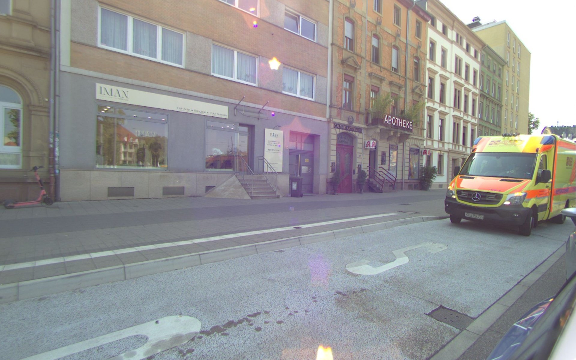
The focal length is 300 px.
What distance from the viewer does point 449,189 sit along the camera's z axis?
8.49m

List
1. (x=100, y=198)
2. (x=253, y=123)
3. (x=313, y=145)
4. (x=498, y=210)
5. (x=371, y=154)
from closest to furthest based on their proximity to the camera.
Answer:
(x=498, y=210) → (x=100, y=198) → (x=253, y=123) → (x=313, y=145) → (x=371, y=154)

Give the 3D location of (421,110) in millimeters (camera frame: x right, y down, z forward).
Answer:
(12050, -5607, 26236)

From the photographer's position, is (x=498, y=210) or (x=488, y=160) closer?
(x=498, y=210)

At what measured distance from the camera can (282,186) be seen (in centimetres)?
1646

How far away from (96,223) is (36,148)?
5.34 meters

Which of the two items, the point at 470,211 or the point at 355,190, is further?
the point at 355,190

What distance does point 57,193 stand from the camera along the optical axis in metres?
10.1

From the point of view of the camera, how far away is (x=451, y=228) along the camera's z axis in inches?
302

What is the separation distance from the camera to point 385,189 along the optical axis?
67.4 ft

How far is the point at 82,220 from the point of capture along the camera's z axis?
7076mm

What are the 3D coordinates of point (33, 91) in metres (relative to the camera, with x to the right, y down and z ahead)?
(-8.18, -2.67, 9.73)

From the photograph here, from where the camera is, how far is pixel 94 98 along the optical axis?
425 inches

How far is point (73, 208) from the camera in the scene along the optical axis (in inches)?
347

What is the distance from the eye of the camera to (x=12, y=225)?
635cm

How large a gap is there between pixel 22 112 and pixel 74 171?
2.37m

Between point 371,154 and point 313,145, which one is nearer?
point 313,145

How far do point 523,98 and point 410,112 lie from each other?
126 ft

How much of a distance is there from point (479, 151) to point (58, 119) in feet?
45.1

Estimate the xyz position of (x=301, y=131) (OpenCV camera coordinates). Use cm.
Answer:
(103, -258, 1765)

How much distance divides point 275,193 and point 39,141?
9.04 meters

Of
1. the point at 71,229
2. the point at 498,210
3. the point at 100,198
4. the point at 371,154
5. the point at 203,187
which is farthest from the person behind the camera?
the point at 371,154

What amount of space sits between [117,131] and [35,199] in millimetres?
8208
